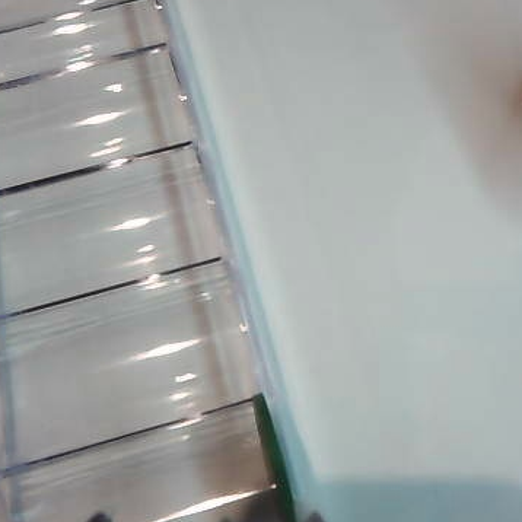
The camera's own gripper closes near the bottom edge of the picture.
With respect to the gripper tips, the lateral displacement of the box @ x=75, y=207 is 5.5 centimeters to the left.
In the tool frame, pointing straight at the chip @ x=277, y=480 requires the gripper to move down.
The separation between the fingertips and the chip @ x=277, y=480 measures 6.1 centimeters.
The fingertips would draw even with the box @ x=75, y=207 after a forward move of 12.3 centimeters.
